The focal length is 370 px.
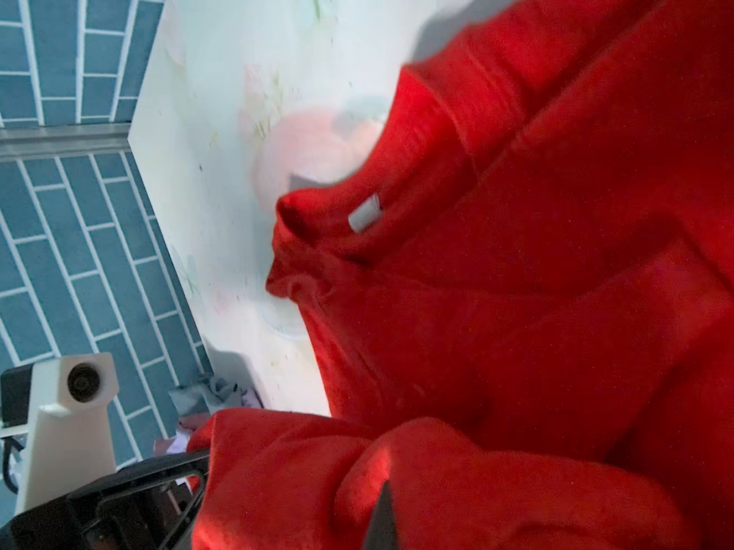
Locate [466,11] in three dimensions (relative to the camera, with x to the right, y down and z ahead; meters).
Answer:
(0.038, -0.093, 0.139)

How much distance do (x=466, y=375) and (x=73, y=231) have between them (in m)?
0.646

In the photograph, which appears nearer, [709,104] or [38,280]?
[709,104]

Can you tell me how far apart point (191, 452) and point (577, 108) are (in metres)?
0.202

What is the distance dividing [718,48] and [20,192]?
0.736 meters

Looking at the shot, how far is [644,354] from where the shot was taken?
9.9cm

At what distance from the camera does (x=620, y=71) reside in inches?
3.73

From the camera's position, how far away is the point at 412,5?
15.7cm

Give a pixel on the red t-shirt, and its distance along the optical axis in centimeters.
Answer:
(587, 281), 11.5 centimeters

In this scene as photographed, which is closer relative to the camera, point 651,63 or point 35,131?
point 651,63

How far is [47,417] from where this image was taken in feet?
0.605

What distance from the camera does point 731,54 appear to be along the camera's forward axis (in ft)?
0.267

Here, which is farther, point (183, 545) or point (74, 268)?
point (74, 268)

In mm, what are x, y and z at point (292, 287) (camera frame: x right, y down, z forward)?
(-50, 9, 269)

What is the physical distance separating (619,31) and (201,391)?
0.582 m

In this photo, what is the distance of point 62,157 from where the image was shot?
1.924 feet

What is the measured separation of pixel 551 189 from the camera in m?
0.121

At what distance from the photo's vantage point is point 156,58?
0.412 metres
